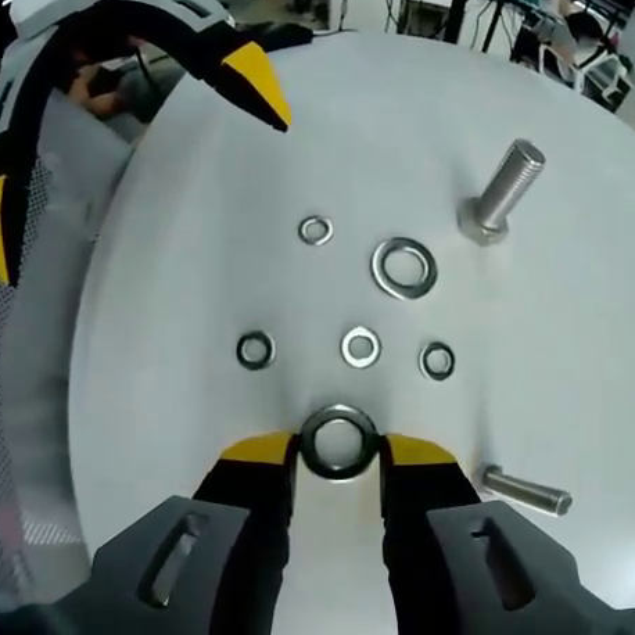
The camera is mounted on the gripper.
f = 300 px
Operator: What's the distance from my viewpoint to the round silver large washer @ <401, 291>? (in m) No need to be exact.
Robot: approximately 0.14 metres
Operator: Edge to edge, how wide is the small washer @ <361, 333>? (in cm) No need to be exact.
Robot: approximately 2 centimetres
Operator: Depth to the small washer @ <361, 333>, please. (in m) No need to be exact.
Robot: approximately 0.14 metres
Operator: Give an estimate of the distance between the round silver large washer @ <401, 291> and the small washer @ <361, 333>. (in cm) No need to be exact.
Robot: approximately 3 centimetres
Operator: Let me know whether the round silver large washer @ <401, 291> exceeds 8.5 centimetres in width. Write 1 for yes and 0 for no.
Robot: 0
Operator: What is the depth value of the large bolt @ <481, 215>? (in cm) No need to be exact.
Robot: approximately 14 centimetres
